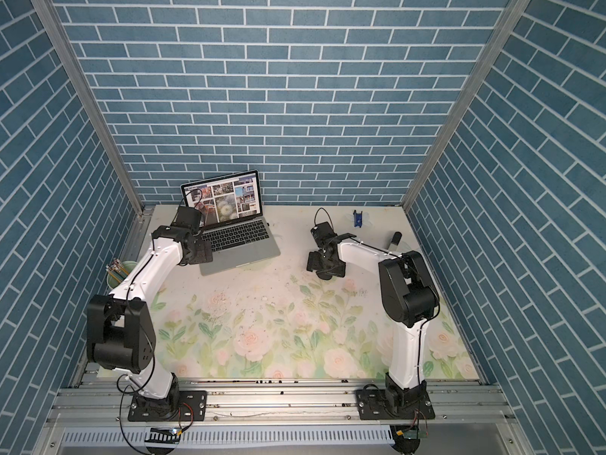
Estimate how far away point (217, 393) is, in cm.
78.3
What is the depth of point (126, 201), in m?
1.181
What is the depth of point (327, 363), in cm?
82.3
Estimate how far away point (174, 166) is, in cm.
110.1
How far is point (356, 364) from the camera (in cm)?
82.6
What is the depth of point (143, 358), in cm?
46.7
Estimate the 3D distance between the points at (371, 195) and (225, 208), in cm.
64.1
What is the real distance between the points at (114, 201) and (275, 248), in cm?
64.7
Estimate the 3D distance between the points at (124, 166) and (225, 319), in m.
0.707
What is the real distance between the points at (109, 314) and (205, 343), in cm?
43.3
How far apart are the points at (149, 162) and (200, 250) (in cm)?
49.8
